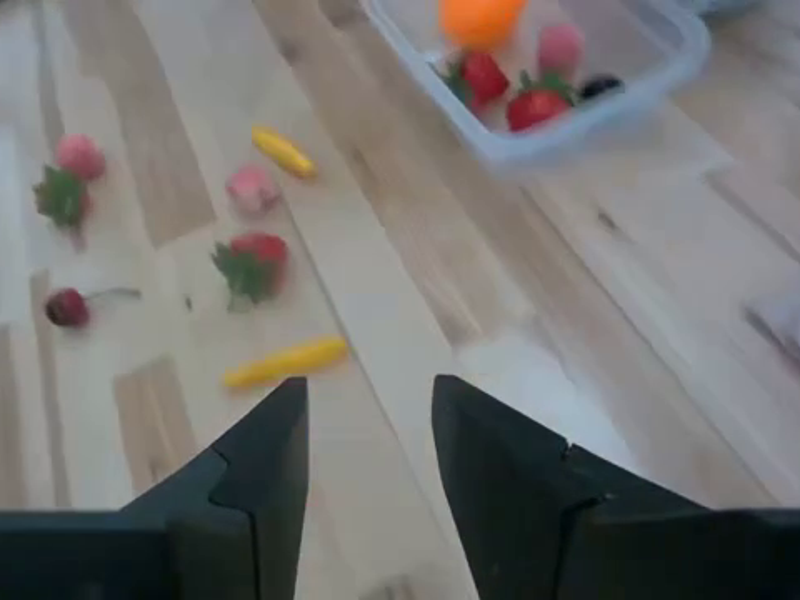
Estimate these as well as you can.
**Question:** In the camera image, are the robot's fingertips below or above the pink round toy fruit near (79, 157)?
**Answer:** Below

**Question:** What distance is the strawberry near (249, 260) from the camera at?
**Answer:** Approximately 11.3 inches

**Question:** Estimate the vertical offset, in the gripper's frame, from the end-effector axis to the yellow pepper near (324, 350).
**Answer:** Down by 2.5 inches

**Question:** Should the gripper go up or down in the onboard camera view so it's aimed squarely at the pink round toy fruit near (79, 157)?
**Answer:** Up

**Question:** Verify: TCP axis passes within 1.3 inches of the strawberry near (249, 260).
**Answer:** No

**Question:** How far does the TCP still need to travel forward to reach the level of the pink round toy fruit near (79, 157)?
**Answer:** Approximately 11.4 inches

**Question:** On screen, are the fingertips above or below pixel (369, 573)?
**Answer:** Above

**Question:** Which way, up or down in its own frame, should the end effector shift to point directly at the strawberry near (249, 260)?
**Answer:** Down

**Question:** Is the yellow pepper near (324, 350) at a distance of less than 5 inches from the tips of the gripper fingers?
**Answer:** No

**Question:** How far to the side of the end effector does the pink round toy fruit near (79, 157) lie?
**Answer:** Left by 7.0 inches

